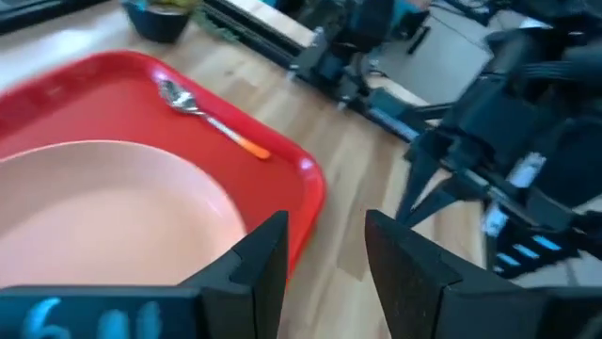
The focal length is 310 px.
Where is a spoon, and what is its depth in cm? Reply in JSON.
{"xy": [179, 98], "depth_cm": 41.5}
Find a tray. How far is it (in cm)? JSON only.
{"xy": [95, 100], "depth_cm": 37.6}
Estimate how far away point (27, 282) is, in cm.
24.6
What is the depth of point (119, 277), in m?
0.273
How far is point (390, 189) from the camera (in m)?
0.487
